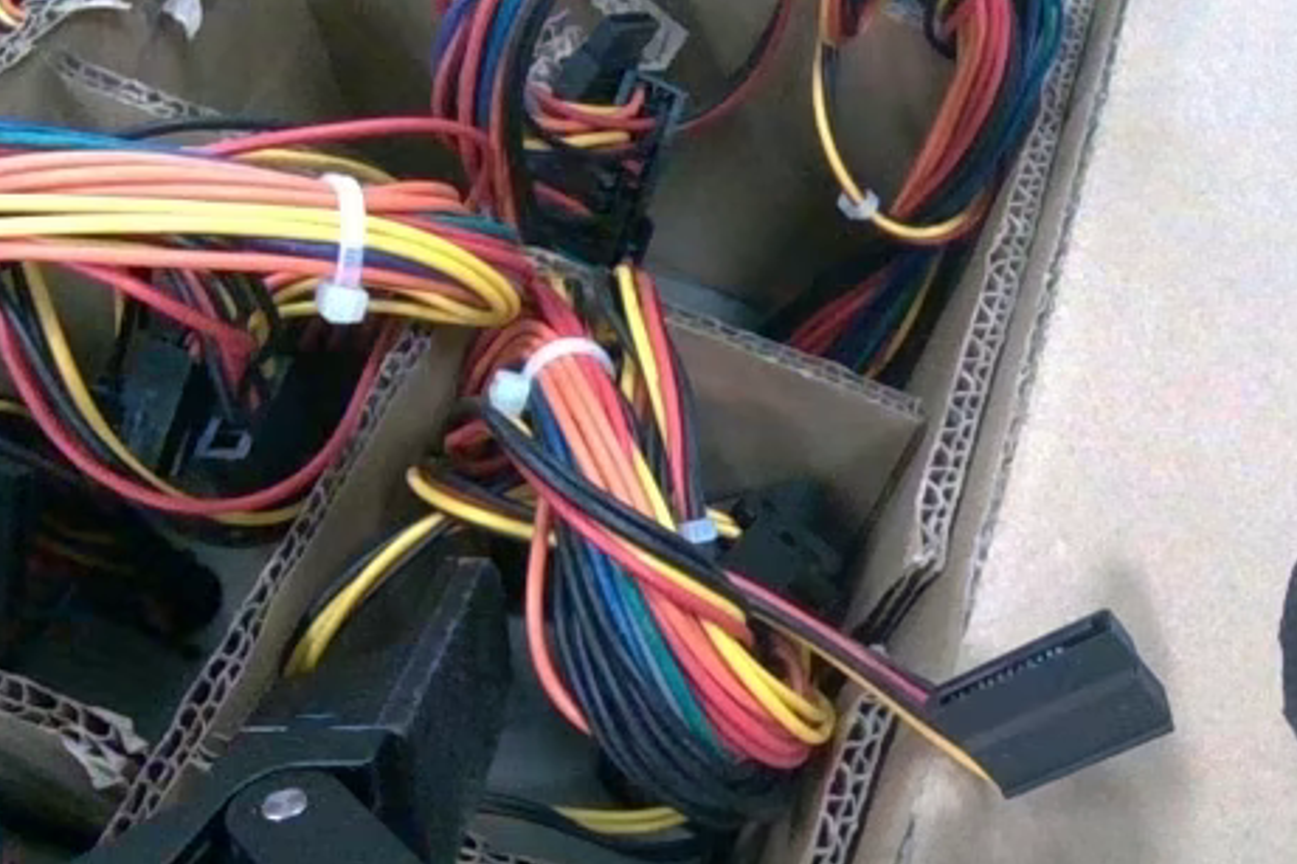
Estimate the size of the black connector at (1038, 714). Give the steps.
Actual span ≈ 2.3 cm
Opposite edges: (963, 749), (1145, 666)
Span in pixels = sqrt((1145 - 963)^2 + (749 - 666)^2) = 200 px
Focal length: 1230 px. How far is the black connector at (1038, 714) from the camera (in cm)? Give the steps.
Depth = focal length * actual span / span in pixels = 1230 * 2.3 / 200 = 14.1 cm
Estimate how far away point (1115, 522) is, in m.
0.187
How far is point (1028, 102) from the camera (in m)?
0.221
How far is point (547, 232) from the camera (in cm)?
20.7
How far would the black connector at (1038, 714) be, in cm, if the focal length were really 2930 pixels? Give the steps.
Depth = focal length * actual span / span in pixels = 2930 * 2.3 / 200 = 33.7 cm
